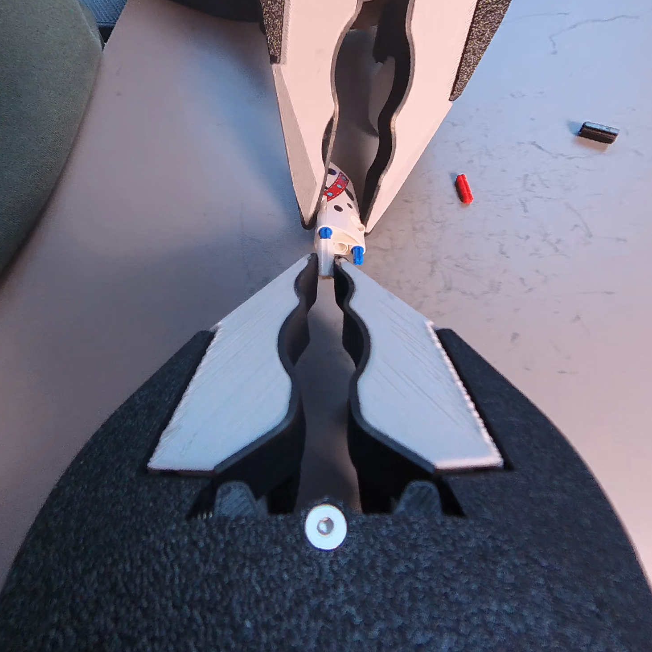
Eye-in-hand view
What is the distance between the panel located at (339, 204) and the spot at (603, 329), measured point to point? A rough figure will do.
I'd say 5 inches.

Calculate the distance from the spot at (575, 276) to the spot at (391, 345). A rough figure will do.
Around 5 inches.

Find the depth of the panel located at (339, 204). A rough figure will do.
Close to 6 inches.

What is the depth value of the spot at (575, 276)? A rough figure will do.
Close to 6 inches.

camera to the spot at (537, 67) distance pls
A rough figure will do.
The depth is 8 inches.

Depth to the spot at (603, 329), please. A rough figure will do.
It's about 6 inches away.

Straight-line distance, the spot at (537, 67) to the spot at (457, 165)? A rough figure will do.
It comes to 3 inches.

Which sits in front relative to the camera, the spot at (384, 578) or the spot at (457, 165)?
The spot at (384, 578) is in front.

